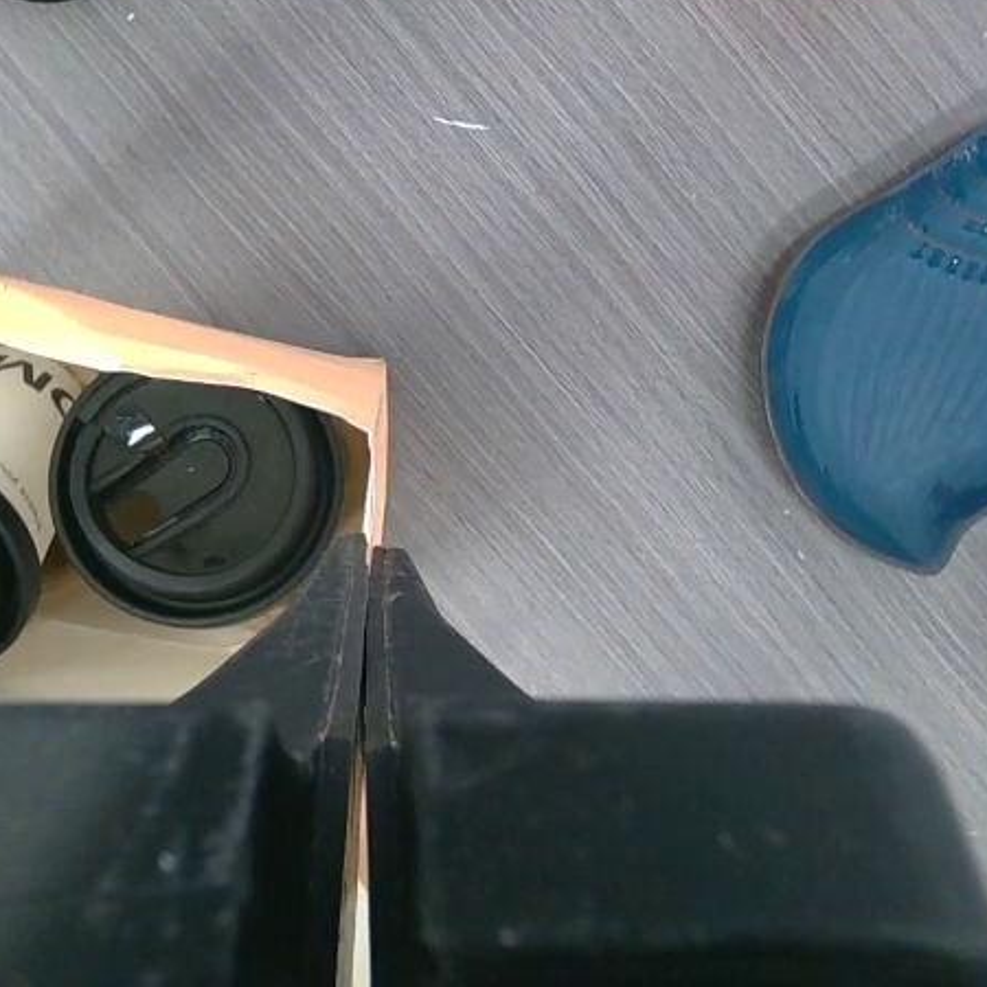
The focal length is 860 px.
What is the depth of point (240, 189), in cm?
39.6
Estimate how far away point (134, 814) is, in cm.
3.2
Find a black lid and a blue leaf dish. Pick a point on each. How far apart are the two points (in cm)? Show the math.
Black lid: pixel (196, 492), depth ≈ 26.2 cm
Blue leaf dish: pixel (922, 338), depth ≈ 38.1 cm
Offset across the image ≈ 30.5 cm
Depth offset = 38.1 - 26.2 = 11.9 cm
Total distance = √(offset across the image² + depth offset²) = √(30.5² + 11.9²) = 32.7 cm
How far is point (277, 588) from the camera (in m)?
0.27
